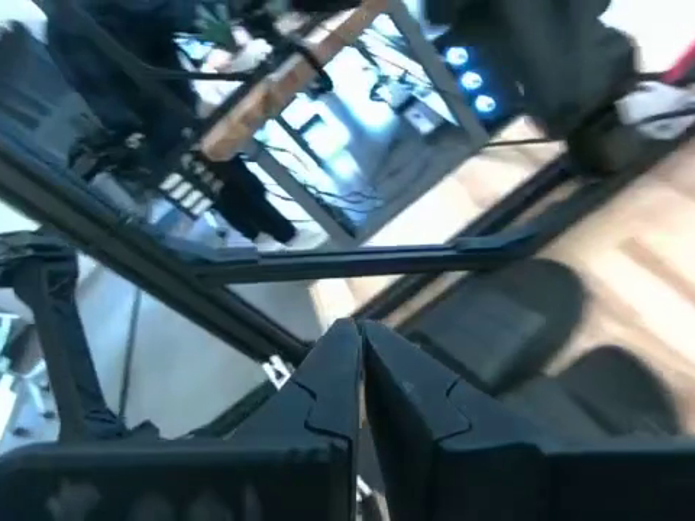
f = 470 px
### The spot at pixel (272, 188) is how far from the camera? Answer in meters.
1.767

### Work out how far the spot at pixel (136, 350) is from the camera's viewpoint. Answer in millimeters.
2742

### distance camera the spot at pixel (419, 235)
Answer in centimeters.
58.4

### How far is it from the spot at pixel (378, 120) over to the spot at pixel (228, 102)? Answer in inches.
36.7

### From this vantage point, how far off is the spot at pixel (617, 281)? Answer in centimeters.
41.1

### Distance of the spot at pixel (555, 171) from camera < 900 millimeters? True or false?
True.

